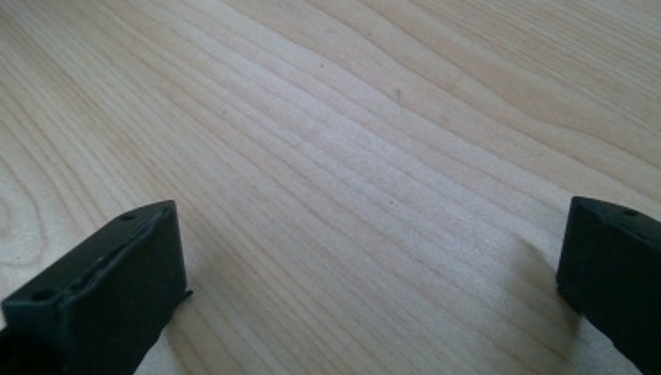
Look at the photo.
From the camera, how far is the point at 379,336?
Approx. 9.1 cm

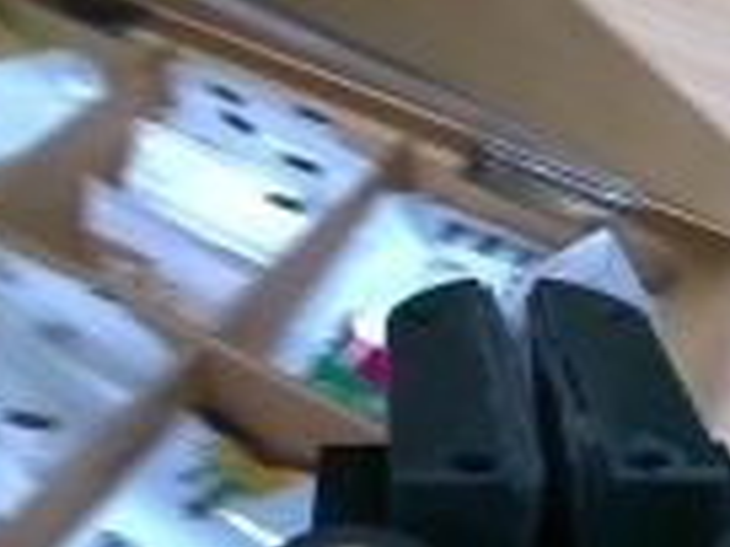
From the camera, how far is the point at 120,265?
Approx. 25.8 cm

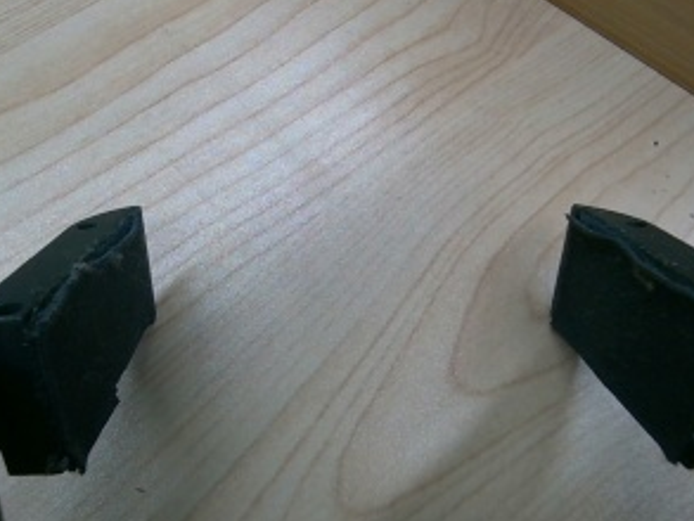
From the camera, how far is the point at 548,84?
Approx. 12.6 cm

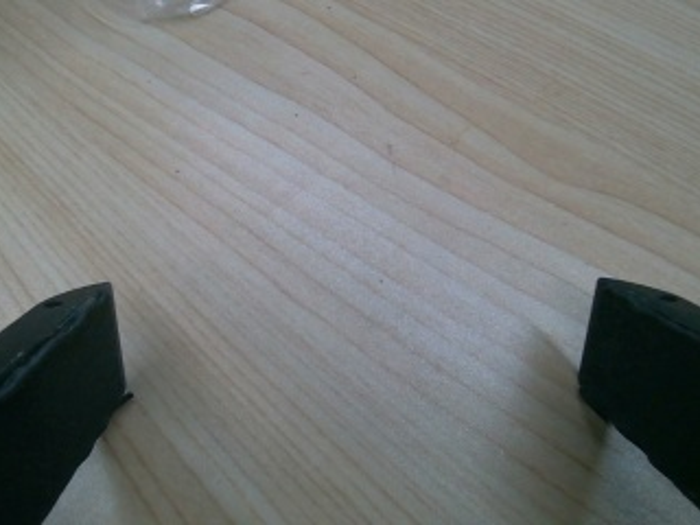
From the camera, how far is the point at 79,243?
Approx. 10.6 cm

